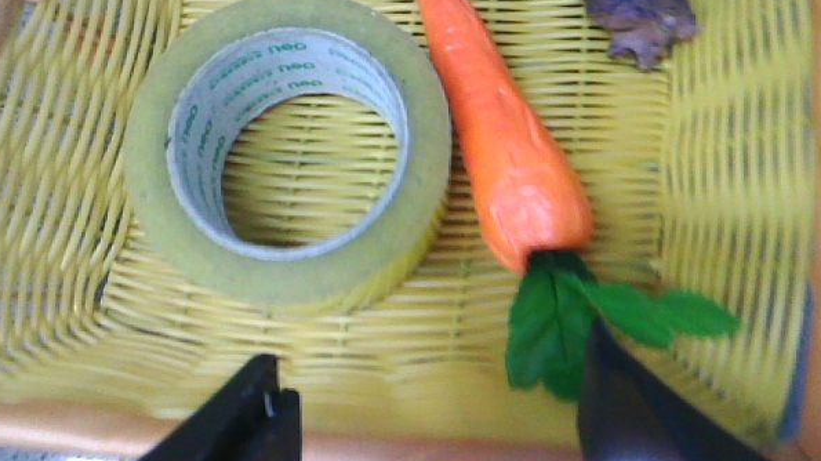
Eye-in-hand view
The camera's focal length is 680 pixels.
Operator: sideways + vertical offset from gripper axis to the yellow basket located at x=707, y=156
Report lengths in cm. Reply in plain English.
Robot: 10.1cm to the right and 0.2cm up in the gripper's own frame.
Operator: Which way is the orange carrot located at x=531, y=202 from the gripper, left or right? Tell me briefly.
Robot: Right for the orange carrot.
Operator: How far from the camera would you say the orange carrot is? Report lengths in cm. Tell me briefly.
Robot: 23.5cm from the camera.
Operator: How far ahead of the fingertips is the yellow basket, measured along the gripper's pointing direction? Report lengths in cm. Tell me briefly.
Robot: 14.7cm more.
